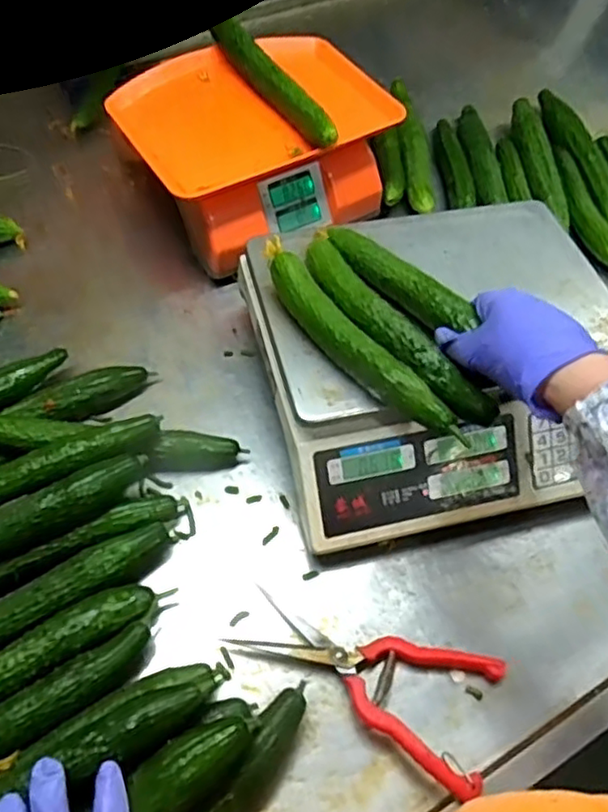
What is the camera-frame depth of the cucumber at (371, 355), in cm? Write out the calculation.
Edge pixels: (266, 249), (467, 447)
Actual span parallel to the image plane ≈ 23.1 cm
Apparent span = √((467 - 266)² + (447 - 249)²) = 282 px
Focal length ≈ 640 px
Distance from the camera = focal length × actual span / apparent span = 640 × 23.1 / 282 = 52.4 cm
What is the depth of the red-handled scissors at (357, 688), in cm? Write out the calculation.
Edge pixels: (223, 638), (464, 803)
Actual span parallel to the image plane ≈ 23.1 cm
Apparent span = √((464 - 223)² + (803 - 638)²) = 292 px
Distance from the camera = focal length × actual span / apparent span = 640 × 23.1 / 292 = 50.6 cm
